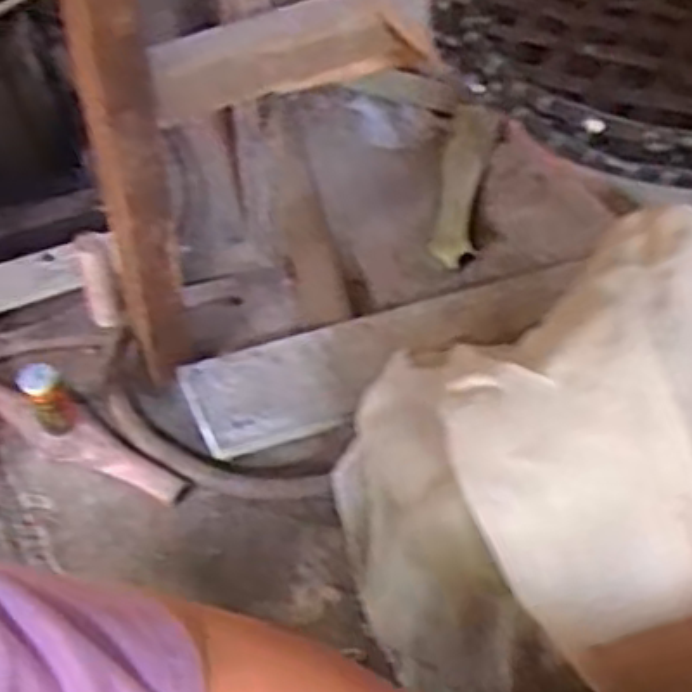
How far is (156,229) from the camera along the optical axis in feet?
3.115

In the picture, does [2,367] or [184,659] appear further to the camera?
[2,367]

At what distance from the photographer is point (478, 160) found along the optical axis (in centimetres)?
149.0

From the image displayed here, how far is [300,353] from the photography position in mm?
1094

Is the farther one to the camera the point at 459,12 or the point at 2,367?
the point at 2,367

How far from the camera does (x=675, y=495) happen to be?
53.7cm

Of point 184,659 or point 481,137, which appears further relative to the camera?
point 481,137

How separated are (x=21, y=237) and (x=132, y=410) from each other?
208 mm

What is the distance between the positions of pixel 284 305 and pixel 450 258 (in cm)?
22.4

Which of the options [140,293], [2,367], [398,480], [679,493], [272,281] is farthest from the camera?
[272,281]

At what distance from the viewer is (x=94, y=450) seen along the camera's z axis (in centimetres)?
100.6

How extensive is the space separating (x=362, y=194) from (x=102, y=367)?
1.680ft

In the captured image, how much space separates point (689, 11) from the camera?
84.1cm

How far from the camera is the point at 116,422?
3.336ft

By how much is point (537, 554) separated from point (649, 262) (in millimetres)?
191

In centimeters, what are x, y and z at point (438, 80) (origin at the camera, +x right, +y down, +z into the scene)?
(13.8, -39.1, 156.3)

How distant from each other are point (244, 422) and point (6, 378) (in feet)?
0.947

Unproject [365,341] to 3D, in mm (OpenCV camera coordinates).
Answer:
(22, -3, 1108)

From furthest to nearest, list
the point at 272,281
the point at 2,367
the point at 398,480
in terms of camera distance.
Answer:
the point at 272,281, the point at 2,367, the point at 398,480

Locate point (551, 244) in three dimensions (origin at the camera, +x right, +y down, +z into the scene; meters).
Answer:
(0.261, -0.126, 1.312)

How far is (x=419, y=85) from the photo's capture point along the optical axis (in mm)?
1568

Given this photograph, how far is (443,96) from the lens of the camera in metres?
1.558

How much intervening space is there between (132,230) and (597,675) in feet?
1.892
